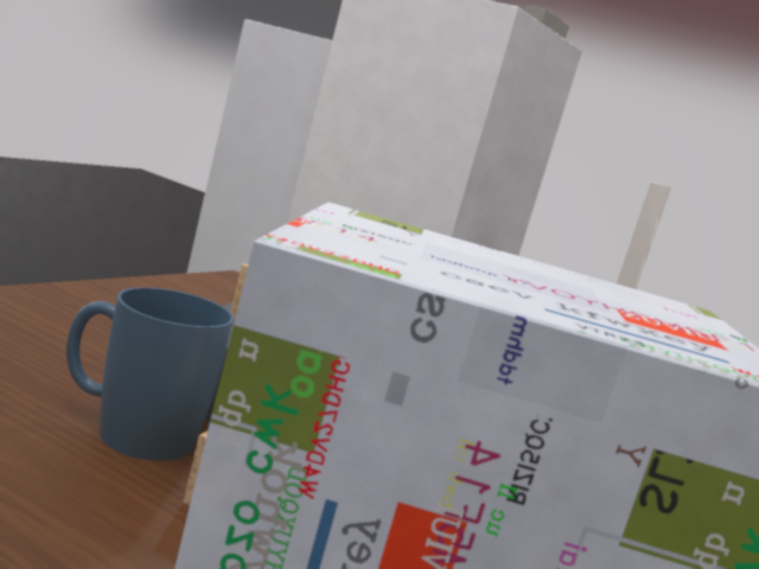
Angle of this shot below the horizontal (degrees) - 12 degrees
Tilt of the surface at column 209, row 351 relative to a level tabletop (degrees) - 89 degrees
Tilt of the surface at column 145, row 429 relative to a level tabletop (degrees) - 83 degrees
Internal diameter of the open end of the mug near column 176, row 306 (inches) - 3.2in
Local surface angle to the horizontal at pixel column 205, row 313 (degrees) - 90 degrees
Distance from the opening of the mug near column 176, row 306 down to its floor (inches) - 4.1in
